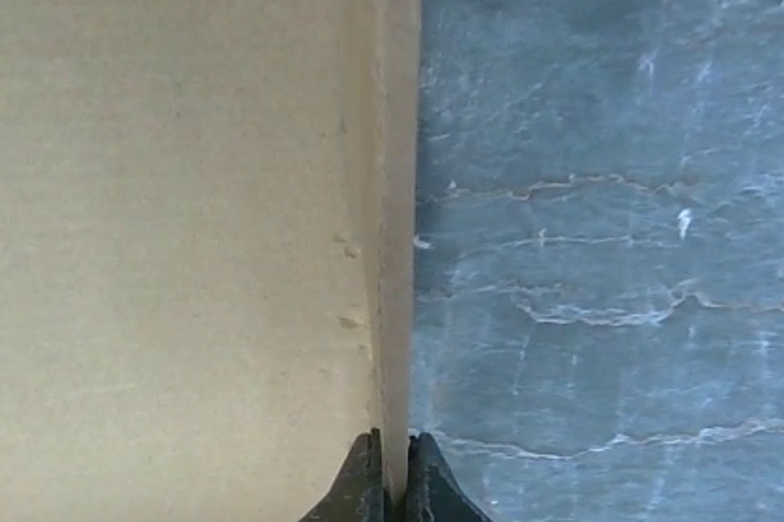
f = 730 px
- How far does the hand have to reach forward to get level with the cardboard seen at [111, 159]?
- around 3.9cm
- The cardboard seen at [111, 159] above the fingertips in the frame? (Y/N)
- Y
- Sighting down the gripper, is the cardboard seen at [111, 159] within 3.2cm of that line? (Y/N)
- N
